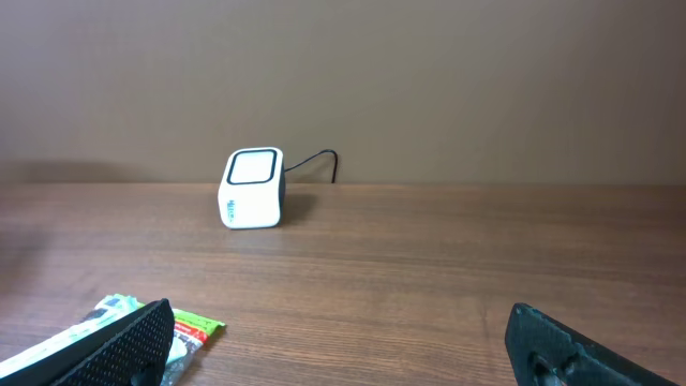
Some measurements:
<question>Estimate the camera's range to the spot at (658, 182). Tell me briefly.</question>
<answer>That's 21.6 inches.</answer>
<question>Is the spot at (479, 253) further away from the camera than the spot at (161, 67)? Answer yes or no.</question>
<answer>No.</answer>
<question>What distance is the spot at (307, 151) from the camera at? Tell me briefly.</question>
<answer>About 24.9 inches.</answer>
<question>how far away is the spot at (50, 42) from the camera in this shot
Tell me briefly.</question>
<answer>Roughly 24.5 inches.</answer>
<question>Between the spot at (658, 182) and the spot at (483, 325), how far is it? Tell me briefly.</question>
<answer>Best guess: 18.1 inches.</answer>
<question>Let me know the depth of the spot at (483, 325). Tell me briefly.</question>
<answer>The camera is 12.7 inches from the spot at (483, 325).</answer>
